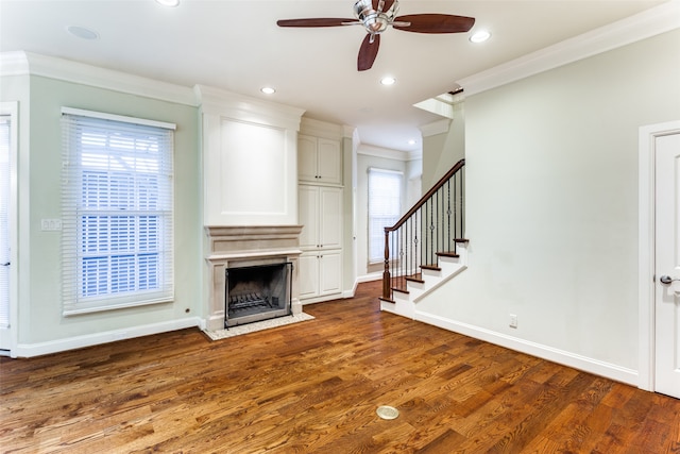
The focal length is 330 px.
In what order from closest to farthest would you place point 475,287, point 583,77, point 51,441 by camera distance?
point 51,441 → point 583,77 → point 475,287

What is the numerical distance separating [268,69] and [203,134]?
1.16 metres

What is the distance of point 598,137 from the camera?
9.14 ft

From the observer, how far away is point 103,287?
3.53 meters

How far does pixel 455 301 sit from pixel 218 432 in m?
2.83

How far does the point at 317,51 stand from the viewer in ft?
9.95

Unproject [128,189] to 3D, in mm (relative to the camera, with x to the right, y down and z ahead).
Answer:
(-2351, -412, 3629)

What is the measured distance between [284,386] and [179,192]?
261 centimetres

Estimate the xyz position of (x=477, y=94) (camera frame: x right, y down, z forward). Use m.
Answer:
(1.54, -1.48, 3.66)

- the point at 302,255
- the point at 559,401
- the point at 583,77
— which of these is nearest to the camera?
the point at 559,401

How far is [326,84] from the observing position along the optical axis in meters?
3.76

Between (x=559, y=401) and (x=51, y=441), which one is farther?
(x=559, y=401)

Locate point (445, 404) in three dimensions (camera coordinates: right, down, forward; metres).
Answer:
(0.76, 1.28, 2.36)

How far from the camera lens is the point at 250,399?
245 cm

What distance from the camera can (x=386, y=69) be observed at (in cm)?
340

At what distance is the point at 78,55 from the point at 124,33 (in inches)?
31.9

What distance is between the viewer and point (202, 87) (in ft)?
12.5

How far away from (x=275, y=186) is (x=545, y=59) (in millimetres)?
3286

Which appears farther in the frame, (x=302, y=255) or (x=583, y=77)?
(x=302, y=255)

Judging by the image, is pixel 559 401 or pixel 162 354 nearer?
pixel 559 401

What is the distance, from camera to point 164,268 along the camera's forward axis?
3.88 m

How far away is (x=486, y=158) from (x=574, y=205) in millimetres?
987

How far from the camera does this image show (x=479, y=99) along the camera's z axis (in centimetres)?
364
